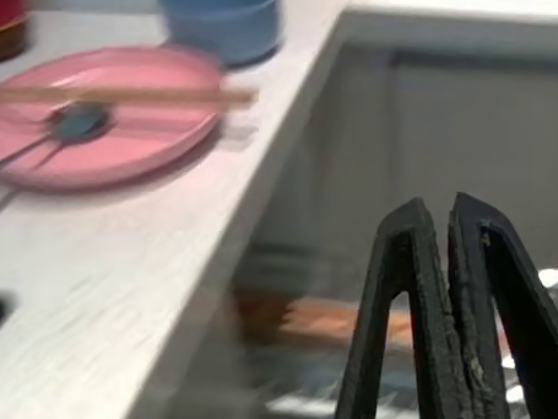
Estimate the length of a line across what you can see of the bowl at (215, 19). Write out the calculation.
Actual size ≈ 10.2 cm
Edges: (164, 19), (280, 19)
Size in the image = 280 - 164 = 116 px
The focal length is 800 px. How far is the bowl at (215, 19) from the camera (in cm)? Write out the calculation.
Depth = focal length · actual size / size in the image = 800 · 10.2 / 116 = 70.3 cm
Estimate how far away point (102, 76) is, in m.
0.69
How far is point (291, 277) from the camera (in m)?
0.99
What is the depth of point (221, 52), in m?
0.71
